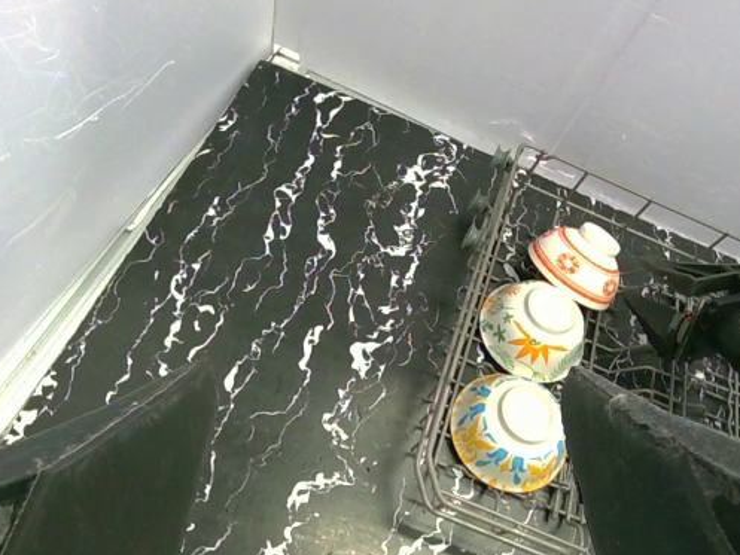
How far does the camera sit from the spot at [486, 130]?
Roughly 784mm from the viewpoint.
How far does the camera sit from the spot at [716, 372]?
Roughly 679mm from the viewpoint.
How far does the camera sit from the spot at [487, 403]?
Roughly 537mm from the viewpoint.
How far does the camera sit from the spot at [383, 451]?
Roughly 548mm from the viewpoint.
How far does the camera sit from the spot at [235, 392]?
Roughly 549mm from the viewpoint.
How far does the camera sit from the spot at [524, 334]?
Roughly 585mm from the viewpoint.
